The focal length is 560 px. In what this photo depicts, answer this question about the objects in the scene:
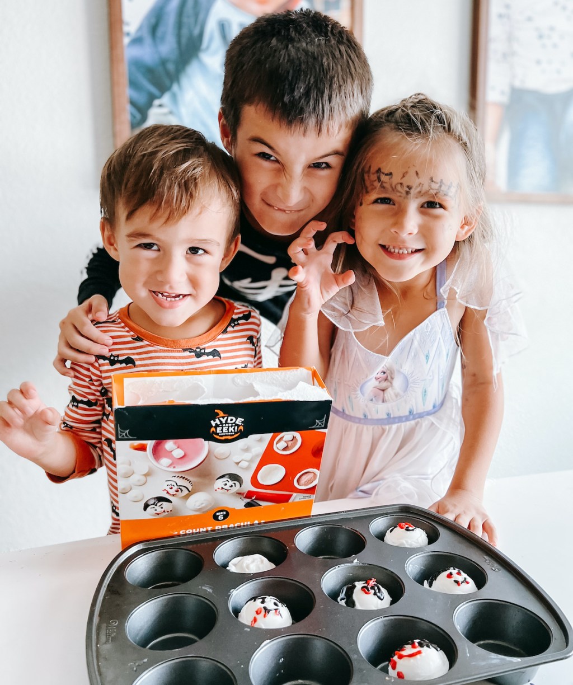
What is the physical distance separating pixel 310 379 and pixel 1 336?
2.86 ft

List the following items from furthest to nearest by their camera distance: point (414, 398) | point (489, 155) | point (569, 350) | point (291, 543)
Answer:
1. point (569, 350)
2. point (489, 155)
3. point (414, 398)
4. point (291, 543)

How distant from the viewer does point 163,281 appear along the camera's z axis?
0.74 m

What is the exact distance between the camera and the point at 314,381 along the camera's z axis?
67 centimetres

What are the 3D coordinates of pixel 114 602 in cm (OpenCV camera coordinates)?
(-17, 26, 57)

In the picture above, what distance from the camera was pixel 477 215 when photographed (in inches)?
34.4

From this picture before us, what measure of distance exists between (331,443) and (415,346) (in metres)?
0.23

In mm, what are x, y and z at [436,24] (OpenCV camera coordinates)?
(379, -802, 1425)

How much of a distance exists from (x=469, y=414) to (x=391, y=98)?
0.87 metres

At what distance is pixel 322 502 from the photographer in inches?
33.9

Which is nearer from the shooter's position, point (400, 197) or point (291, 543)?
point (291, 543)

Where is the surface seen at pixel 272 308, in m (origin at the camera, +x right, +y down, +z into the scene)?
(-0.03, -0.07, 1.16)

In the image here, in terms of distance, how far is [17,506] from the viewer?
1352 mm

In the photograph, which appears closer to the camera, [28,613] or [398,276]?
[28,613]

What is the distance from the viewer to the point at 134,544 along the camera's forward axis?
0.65m

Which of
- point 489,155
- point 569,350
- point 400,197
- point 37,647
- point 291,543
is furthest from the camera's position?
point 569,350

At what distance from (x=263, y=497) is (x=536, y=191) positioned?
1.34 metres

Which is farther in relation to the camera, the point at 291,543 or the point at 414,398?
the point at 414,398

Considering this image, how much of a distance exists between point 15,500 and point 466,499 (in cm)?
106

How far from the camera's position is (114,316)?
0.87m

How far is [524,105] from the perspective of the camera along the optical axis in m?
1.54

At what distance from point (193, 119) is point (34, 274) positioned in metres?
0.49

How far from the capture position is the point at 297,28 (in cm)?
80
